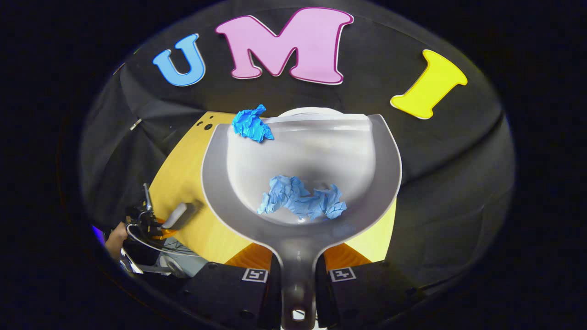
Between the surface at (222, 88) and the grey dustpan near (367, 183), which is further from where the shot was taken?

The surface at (222, 88)

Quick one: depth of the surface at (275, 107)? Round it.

About 48 cm

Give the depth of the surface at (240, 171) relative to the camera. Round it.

About 16 cm

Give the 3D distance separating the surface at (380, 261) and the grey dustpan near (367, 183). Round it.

About 9 cm

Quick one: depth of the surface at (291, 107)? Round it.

About 46 cm

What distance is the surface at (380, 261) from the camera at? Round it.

About 6 cm

